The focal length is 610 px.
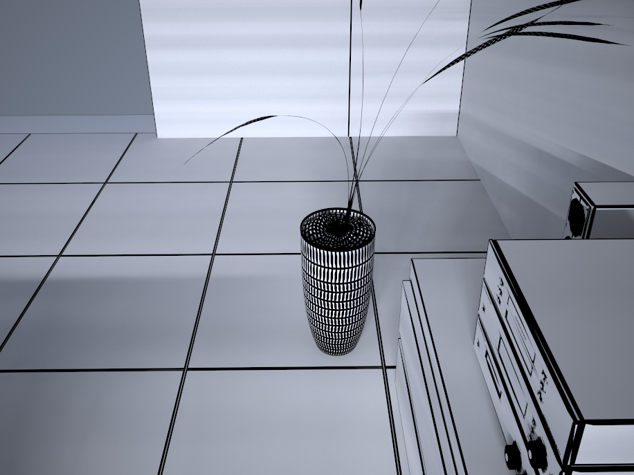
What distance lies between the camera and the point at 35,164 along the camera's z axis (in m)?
3.09

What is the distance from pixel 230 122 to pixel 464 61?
1298 mm

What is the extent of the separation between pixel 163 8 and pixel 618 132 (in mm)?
2259

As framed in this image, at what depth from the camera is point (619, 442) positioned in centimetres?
85

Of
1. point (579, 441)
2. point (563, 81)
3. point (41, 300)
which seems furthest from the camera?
point (41, 300)

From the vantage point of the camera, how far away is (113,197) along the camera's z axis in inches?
110

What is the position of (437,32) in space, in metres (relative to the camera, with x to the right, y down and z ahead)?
(0.62, -1.05, 3.04)

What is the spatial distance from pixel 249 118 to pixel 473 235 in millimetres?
1427

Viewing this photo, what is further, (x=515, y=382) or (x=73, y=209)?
(x=73, y=209)

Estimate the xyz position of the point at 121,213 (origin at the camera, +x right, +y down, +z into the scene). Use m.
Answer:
(-0.86, -0.10, 2.68)

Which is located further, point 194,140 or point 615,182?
point 194,140

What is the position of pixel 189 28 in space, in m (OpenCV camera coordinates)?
(-0.65, -1.07, 3.02)

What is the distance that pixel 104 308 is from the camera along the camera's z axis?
2.15 metres

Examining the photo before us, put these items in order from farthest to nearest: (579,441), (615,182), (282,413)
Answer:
(282,413)
(615,182)
(579,441)

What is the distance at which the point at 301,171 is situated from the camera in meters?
3.01

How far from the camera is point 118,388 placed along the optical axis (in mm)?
1848

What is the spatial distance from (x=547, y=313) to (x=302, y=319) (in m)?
1.18

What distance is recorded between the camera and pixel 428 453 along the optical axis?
4.30 feet

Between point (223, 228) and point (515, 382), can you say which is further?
point (223, 228)

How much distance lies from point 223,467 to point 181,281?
2.65ft

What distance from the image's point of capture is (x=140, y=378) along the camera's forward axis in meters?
1.88

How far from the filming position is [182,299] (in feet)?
7.18

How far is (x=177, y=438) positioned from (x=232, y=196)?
4.32 ft
